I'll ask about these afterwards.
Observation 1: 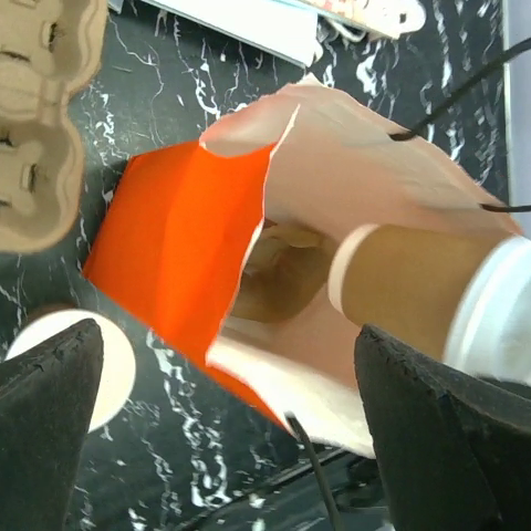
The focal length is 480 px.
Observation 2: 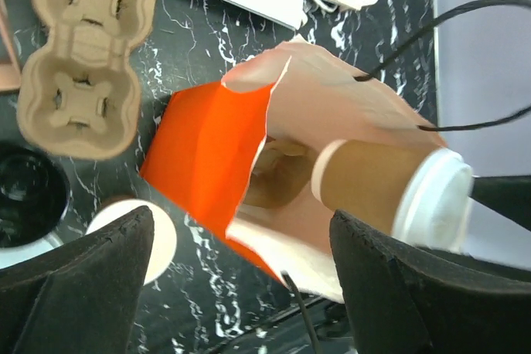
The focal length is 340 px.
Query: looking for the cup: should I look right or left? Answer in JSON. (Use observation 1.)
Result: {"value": "right"}
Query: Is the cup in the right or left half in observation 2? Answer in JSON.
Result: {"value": "right"}
